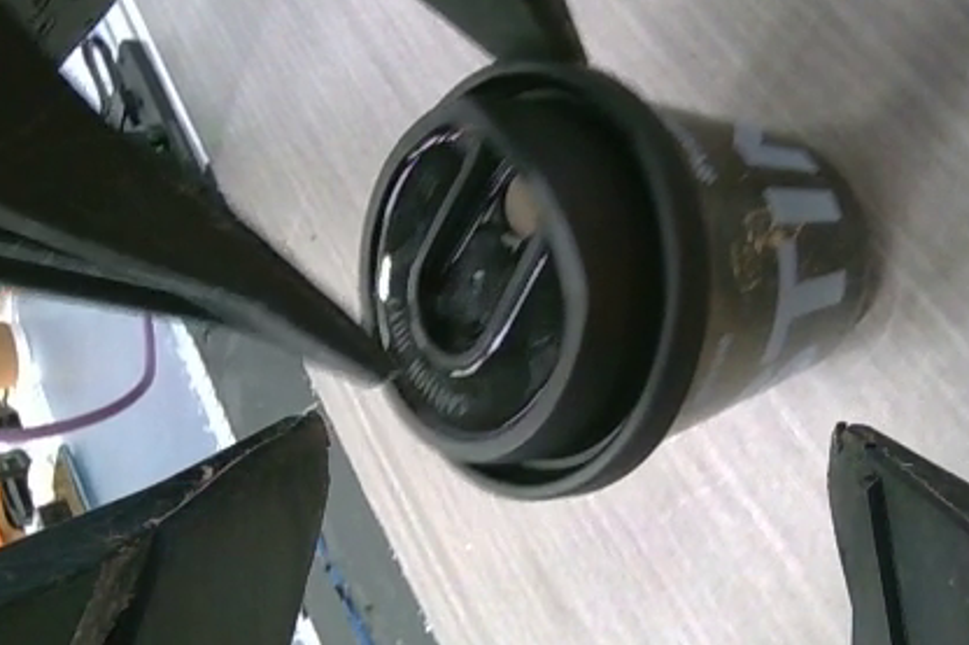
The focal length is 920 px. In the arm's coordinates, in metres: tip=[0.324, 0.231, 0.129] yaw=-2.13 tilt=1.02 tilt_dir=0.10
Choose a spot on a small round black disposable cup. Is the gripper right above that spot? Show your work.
Small round black disposable cup: pixel (685, 257)
Spot straight below the gripper: (649, 423)
Gap right in the picture ≈ 0.005 m
Gap up in the picture ≈ 0.030 m
Picture right, in the arm's axes = (cos(yaw), sin(yaw)) = (cos(-2.13), sin(-2.13)) = (-0.531, -0.848)
Picture up, in the arm's axes = (-sin(yaw), cos(yaw)) = (0.848, -0.531)
Move = gap right × picture right + gap up × picture up = 0.005 × (-0.531, -0.848) + 0.030 × (0.848, -0.531) = (0.023, -0.020) m
Goal = tip + move = (0.324, 0.231) + (0.023, -0.020) = (0.347, 0.211) m
Distance to move = √(0.023² + (-0.020)²) = 0.030 m
Lined up (within 0.02 m)? 0.030 ≥ 0.02, so no
